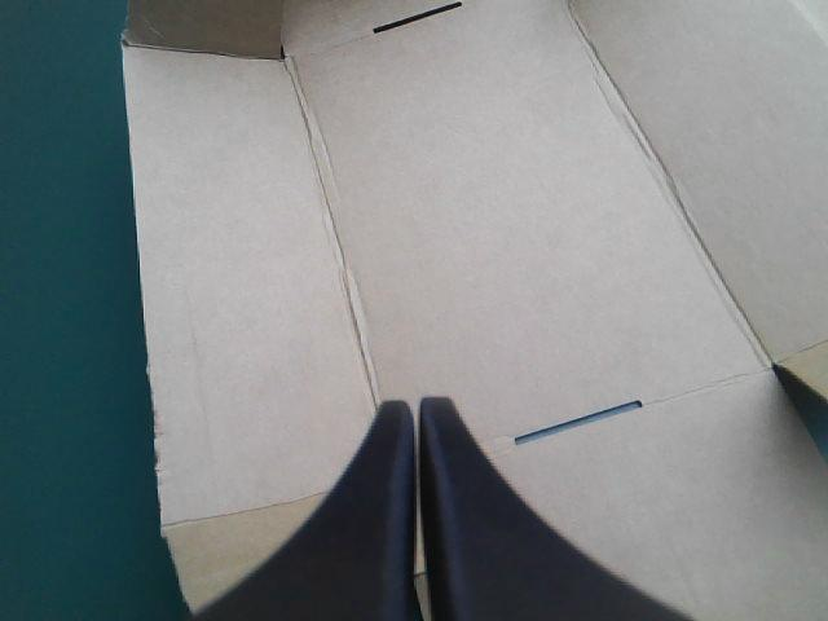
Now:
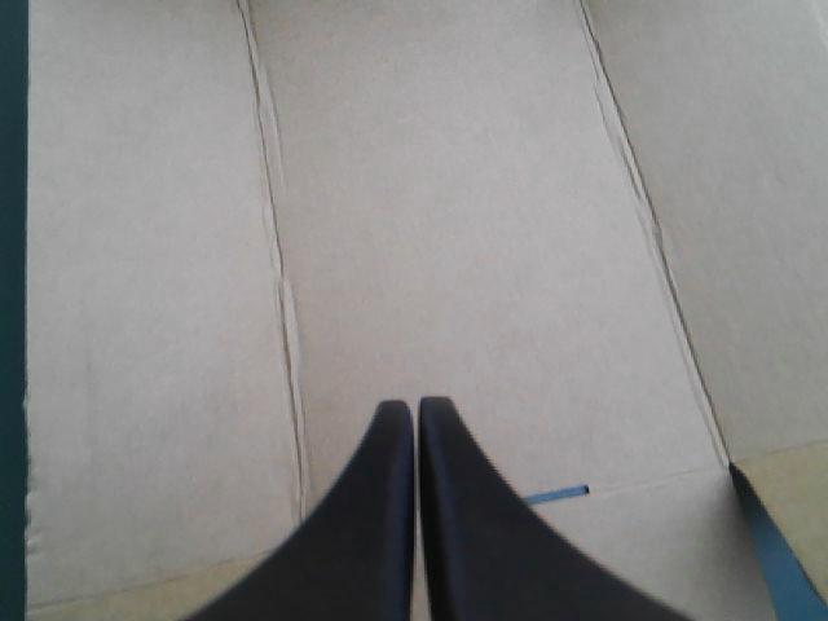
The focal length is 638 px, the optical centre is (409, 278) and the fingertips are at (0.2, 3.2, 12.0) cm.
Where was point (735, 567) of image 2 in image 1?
[794, 453]
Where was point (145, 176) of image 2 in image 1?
[225, 199]
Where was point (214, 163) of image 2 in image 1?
[279, 185]
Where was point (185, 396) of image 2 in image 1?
[274, 361]
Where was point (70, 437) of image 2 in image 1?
[185, 395]
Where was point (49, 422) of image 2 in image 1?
[168, 383]
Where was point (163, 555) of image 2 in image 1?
[269, 486]
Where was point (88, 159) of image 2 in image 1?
[180, 189]
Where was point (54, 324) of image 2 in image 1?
[165, 310]
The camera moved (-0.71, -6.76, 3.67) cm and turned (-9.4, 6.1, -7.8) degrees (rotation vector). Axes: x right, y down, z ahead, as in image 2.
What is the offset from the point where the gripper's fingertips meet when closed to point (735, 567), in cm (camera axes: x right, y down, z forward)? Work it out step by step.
In image 1: (794, 453)
Lens distortion: small
With the camera's turn undone = (794, 453) rotated by (9.4, -6.1, 7.8) degrees = (678, 380)
Disparity in y = 380 - 567 = -187 px
Pixels from centre = 380 - 278 = 102 px
Depth = (focal length × move down - pixels from centre × move ahead) / disparity = (638 × (-6.76) - 102 × 3.67) / (-187) = (-4312.88 - 374.34) / (-187) = -4687.22 / (-187) = 25.1 cm
Right of the camera ≈ 12.7 cm
Down from the camera ≈ 11.2 cm
Offset = (right, down, depth) - fingertips = (12.7, 11.2, 25.1) - (0.2, 3.2, 12.0) = (12.5, 8.0, 13.1) cm
If I closed now, would that point be between the fingertips? no
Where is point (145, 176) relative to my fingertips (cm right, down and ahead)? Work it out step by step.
In image 1: (225, 199)
Lens distortion: small
With the camera's turn undone = (225, 199) rotated by (9.4, -6.1, 7.8) degrees = (161, 53)
Disparity in y = 53 - 176 = -123 px
Pixels from centre = 53 - 278 = -225 px
Depth = (focal length × move down - pixels from centre × move ahead) / disparity = (638 × (-6.76) - (-225) × 3.67) / (-123) = (-4312.88 - (-825.75)) / (-123) = -3487.13 / (-123) = 28.4 cm
Right of the camera = (x - centre x) × depth / focal length = (145 - 409) × 28.4 / 638 = -11.8 cm
Down from the camera = (y - centre y) × depth / focal length = (176 - 278) × 28.4 / 638 = -4.5 cm
Offset = (right, down, depth) - fingertips = (-11.8, -4.5, 28.4) - (0.2, 3.2, 12.0) = (-12.0, -7.7, 16.4) cm
If I closed now, would that point be between the fingertips? no
